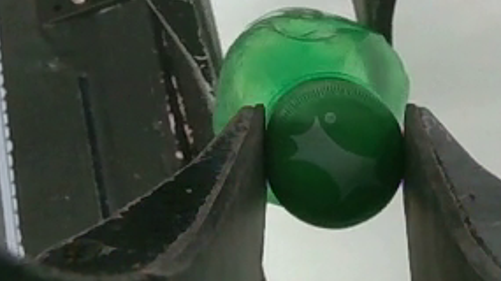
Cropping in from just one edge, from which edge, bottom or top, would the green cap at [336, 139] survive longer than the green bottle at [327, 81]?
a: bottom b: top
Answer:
b
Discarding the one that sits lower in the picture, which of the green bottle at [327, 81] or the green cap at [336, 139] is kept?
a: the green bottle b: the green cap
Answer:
a
